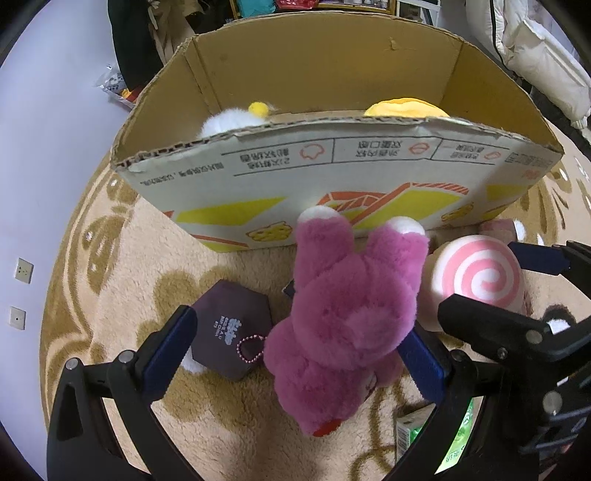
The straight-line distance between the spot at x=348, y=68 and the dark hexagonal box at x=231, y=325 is 229 millimeters.
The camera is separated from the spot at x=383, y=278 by 82 millimeters.
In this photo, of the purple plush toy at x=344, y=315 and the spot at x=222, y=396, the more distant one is the spot at x=222, y=396.
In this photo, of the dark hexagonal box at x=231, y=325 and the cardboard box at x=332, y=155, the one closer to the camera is the cardboard box.
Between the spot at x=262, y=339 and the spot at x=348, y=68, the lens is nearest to the spot at x=262, y=339.
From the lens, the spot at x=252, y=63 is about 147 millimeters away.
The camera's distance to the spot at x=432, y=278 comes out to 102 millimeters.
